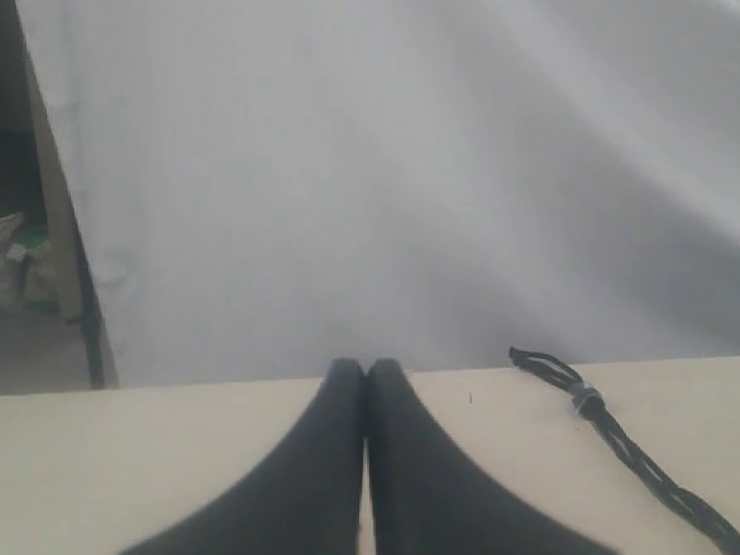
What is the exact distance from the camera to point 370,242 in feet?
2.68

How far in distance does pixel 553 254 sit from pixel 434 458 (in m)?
0.79

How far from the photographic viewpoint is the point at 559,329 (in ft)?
2.88

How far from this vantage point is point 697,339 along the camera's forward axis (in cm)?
89.5

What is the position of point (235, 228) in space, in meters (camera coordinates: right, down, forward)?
(-0.173, -0.064, 0.802)

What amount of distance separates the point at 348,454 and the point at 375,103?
2.348ft

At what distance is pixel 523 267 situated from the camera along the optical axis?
841 mm

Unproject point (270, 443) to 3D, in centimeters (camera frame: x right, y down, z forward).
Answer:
(-9.2, 15.3, 58.5)

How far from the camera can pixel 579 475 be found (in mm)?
530

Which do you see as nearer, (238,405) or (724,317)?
(238,405)

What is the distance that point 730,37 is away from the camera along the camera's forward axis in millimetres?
755

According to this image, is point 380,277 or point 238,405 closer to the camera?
point 238,405

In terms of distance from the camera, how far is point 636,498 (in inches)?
19.86

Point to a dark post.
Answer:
(63,229)

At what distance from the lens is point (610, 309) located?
0.87 meters

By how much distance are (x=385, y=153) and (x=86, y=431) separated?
1.486 feet

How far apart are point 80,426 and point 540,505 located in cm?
43.2
